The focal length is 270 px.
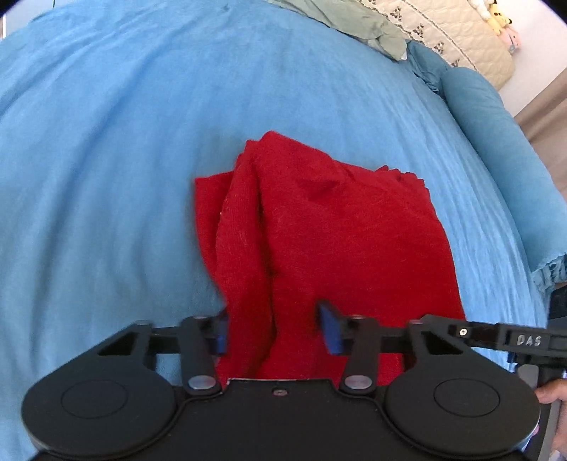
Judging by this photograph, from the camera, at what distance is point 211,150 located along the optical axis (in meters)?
0.190

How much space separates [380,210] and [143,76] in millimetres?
253

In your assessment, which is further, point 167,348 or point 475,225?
point 475,225

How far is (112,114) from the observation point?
0.162 metres

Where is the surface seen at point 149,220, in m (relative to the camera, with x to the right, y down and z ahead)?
(-0.080, -0.016, 0.147)

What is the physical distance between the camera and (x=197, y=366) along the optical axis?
0.220ft

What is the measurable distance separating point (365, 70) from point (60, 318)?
0.661 meters

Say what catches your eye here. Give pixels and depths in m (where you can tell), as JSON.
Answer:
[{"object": "blue bolster", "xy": [496, 149], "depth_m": 0.534}, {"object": "blue bedspread", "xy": [106, 159], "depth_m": 0.147}, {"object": "patterned cream quilt", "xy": [460, 46]}, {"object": "red garment", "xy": [319, 231], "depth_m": 0.156}, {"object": "green pillow", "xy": [354, 28], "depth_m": 0.636}]

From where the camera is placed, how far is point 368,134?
31.1 cm

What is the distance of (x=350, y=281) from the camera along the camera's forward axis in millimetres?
154

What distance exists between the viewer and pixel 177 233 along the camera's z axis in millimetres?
152

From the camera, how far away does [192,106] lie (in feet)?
0.663

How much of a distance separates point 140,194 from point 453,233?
360mm

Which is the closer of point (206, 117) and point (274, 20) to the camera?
point (206, 117)

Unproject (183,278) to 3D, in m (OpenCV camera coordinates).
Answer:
(-0.056, 0.018, 0.142)

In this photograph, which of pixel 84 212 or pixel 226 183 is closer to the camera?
pixel 84 212

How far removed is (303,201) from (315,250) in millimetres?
31

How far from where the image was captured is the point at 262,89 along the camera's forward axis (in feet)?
0.852
